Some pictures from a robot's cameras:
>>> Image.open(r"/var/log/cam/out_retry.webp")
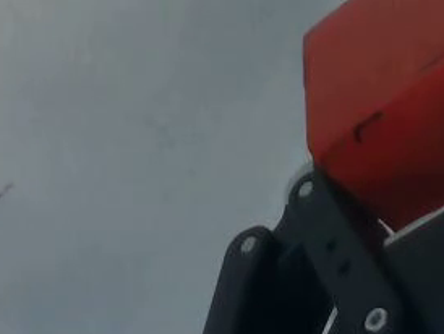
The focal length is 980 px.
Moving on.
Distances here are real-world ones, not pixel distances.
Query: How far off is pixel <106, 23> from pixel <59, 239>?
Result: 12.1 centimeters.
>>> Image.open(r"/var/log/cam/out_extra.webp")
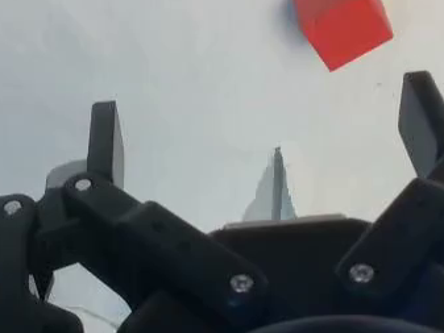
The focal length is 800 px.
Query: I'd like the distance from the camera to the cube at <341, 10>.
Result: 56.2 centimeters.
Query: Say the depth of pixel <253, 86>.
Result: 66.6 centimeters.
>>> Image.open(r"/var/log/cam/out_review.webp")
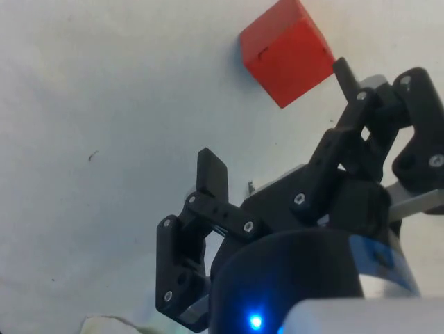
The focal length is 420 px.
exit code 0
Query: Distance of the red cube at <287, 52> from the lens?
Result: 28.7 centimeters.
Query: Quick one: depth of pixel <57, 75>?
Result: 34.9 centimeters.
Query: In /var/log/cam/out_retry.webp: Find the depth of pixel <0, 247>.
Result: 46.0 centimeters.
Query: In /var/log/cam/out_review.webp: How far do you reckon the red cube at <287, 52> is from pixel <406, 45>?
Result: 11.7 centimeters.
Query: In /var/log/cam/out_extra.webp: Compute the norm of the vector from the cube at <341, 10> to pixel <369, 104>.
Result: 14.1 centimeters.
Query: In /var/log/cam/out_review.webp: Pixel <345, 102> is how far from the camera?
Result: 37.2 centimeters.
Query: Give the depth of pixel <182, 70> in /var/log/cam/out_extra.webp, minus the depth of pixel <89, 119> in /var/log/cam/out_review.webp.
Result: 27.3 centimeters.
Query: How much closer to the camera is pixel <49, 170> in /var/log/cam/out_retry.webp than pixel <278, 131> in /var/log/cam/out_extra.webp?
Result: 27.2 centimeters.
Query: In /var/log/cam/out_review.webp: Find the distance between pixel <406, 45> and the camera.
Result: 33.9 centimeters.
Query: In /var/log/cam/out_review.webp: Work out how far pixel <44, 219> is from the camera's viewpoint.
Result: 46.1 centimeters.
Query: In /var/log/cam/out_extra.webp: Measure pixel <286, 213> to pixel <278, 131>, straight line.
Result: 9.7 centimeters.
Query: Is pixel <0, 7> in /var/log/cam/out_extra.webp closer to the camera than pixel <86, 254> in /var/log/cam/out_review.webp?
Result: No.
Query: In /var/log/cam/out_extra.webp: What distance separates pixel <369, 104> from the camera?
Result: 68.4 centimeters.
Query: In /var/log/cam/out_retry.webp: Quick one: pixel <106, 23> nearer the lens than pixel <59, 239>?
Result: Yes.
